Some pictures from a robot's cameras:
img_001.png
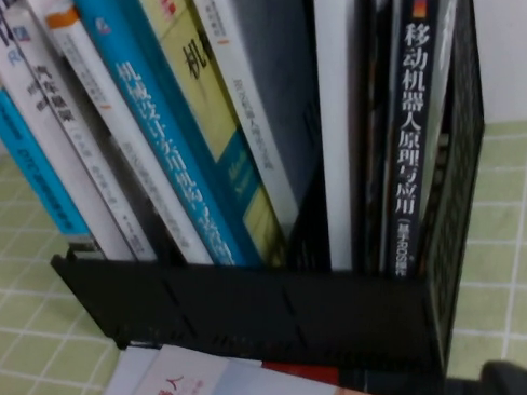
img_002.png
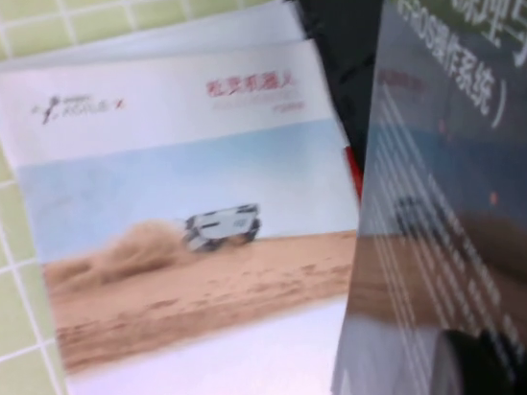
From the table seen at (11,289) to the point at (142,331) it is 8.1 centimetres.
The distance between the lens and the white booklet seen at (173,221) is 37.5 centimetres.
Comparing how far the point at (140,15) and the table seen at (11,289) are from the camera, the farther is the point at (140,15).
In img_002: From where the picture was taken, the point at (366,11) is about 34.9 centimetres away.
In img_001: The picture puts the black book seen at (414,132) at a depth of 28.6 centimetres.
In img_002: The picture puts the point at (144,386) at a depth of 35.4 centimetres.
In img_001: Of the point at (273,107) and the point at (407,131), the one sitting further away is the point at (273,107).
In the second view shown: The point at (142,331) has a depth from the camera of 35.9 centimetres.
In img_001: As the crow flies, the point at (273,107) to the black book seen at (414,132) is 10.1 centimetres.
